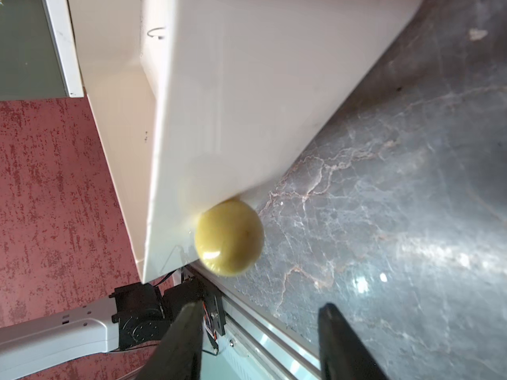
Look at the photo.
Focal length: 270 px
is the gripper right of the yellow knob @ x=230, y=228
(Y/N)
Y
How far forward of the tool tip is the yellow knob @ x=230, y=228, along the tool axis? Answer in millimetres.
19 mm
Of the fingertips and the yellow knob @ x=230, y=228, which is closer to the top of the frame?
the yellow knob @ x=230, y=228
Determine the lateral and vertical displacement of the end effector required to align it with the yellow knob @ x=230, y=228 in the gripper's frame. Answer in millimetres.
left: 11 mm, then up: 23 mm
